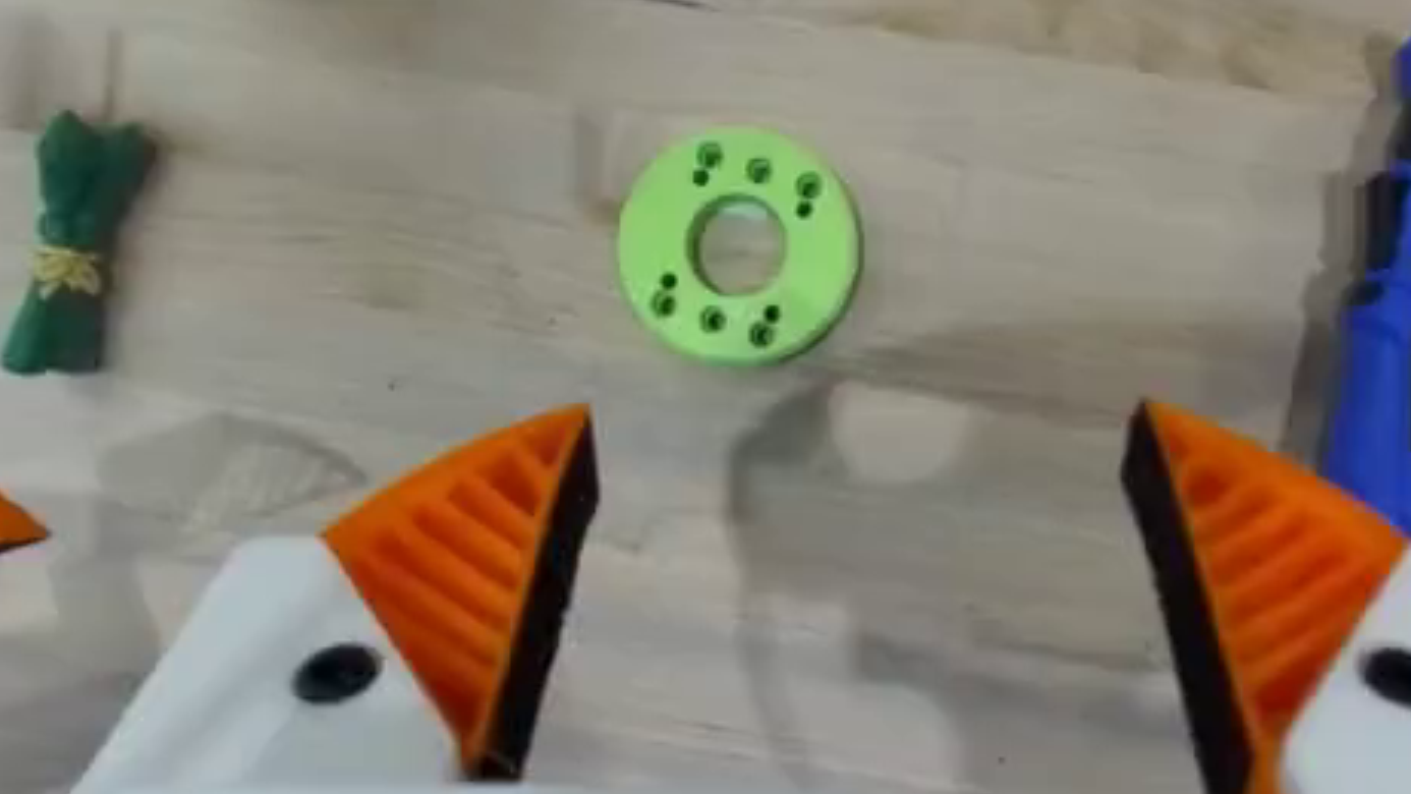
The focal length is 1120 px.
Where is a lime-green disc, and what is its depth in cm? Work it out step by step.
Position in the image: (737, 163)
Endpoints: (618, 247), (859, 247)
Span in pixels = 859 - 618 = 241 px
Actual span: about 8.9 cm
Distance from the camera = focal length * actual span / span in pixels = 1120 * 8.9 / 241 = 41.4 cm
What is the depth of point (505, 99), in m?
0.435
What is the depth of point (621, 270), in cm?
41.2
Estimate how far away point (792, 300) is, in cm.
40.9
